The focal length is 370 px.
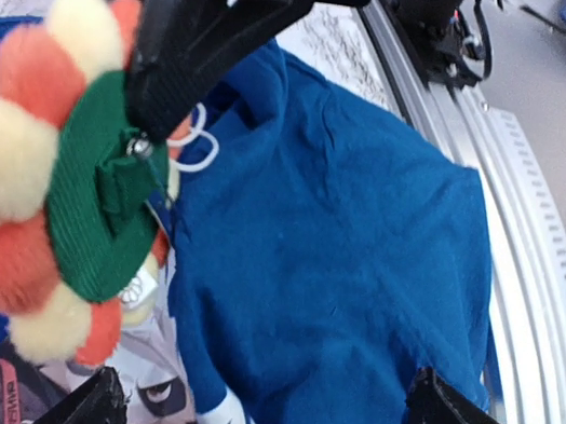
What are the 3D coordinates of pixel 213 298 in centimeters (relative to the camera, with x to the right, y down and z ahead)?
(-3.0, 3.7, 15.2)

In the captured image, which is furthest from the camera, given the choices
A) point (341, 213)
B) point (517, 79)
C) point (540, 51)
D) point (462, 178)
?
point (540, 51)

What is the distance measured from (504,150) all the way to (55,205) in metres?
0.34

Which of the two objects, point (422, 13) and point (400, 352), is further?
point (422, 13)

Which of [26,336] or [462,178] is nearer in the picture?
[26,336]

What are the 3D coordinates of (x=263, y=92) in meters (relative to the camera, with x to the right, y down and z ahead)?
(-0.011, -0.067, 0.197)

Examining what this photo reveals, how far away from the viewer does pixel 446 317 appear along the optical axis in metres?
0.18

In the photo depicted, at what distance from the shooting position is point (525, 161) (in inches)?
11.55

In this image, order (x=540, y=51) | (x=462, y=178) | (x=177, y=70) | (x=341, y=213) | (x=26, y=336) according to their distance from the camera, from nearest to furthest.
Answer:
(x=26, y=336) → (x=177, y=70) → (x=341, y=213) → (x=462, y=178) → (x=540, y=51)

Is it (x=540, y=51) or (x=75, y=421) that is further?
(x=540, y=51)

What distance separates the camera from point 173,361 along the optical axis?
0.464 feet

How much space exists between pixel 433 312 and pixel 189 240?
129 mm

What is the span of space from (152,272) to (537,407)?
0.26 meters

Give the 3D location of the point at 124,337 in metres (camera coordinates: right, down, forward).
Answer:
(-0.066, 0.053, 0.140)

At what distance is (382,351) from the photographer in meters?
0.16

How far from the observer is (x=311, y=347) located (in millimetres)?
156

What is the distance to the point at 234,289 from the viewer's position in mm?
157

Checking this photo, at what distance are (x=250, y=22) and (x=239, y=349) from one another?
123 millimetres

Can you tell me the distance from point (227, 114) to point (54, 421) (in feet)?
0.55

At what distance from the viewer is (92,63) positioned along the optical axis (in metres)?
0.05

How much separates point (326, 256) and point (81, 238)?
5.42 inches

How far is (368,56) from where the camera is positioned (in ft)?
0.90

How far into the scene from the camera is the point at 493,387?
0.617 feet
